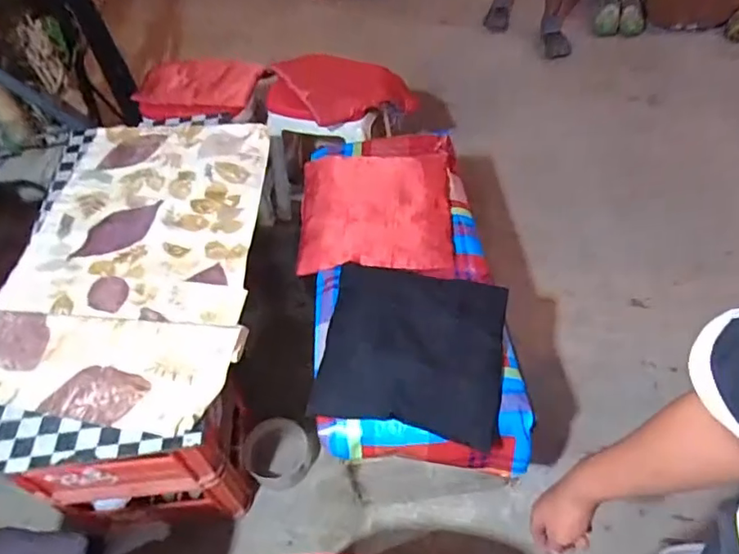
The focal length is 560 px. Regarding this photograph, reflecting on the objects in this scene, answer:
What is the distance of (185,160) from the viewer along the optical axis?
1.369 metres

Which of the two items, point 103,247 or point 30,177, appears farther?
point 30,177

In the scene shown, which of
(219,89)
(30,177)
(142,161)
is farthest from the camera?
(30,177)

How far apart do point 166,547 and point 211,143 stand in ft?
3.144

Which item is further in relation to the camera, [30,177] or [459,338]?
[30,177]

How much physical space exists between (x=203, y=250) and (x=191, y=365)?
0.277 meters

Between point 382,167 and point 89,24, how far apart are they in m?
0.979

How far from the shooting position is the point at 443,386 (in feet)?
3.477

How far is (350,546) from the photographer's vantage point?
50.41 inches

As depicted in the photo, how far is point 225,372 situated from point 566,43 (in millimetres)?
2212

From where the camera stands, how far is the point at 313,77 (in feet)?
4.903

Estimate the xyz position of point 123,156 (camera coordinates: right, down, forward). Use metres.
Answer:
(-0.595, -0.291, 1.364)

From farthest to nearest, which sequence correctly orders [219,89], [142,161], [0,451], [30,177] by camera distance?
[30,177], [219,89], [142,161], [0,451]

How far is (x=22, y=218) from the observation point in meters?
1.789

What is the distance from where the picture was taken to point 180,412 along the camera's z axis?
0.981 meters

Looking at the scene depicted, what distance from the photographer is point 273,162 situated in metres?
1.637

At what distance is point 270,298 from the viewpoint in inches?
67.21

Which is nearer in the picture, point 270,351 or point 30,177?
point 270,351

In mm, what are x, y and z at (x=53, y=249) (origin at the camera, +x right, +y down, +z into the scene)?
(-658, -57, 1179)

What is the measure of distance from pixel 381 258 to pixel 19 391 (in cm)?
72.3

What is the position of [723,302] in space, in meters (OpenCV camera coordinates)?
(1.038, 0.075, 1.617)

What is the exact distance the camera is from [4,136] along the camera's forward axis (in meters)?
1.754

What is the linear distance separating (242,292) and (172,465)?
35.7cm
